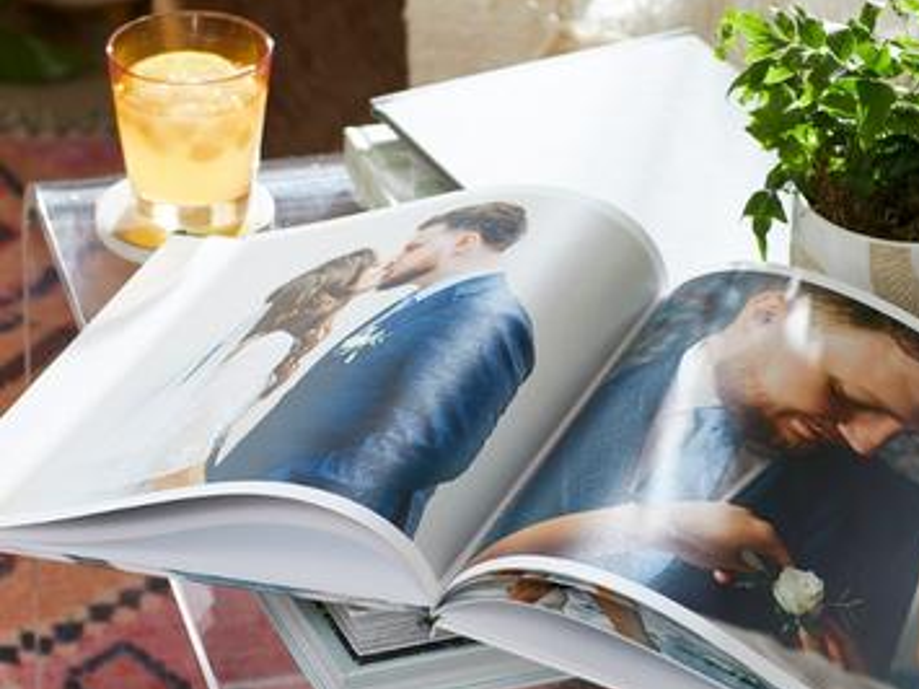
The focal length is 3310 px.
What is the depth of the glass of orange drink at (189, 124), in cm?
172.9
